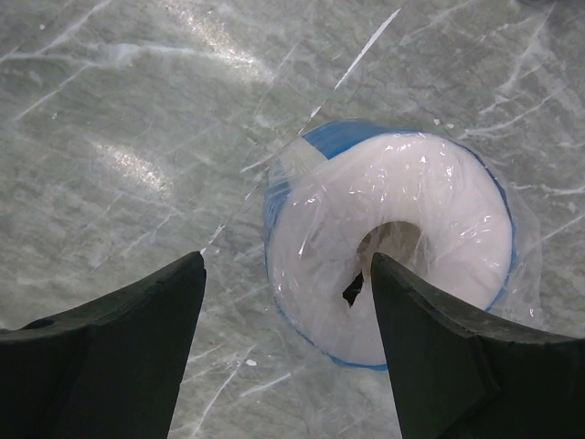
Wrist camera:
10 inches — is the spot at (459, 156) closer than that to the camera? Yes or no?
yes
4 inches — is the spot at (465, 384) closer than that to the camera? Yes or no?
yes
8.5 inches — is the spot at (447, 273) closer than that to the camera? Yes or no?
yes
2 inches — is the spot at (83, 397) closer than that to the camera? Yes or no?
no
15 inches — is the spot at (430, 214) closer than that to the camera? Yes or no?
yes
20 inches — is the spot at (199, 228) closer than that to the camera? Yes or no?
yes
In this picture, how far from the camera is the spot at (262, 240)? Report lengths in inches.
About 10.1 inches from the camera.
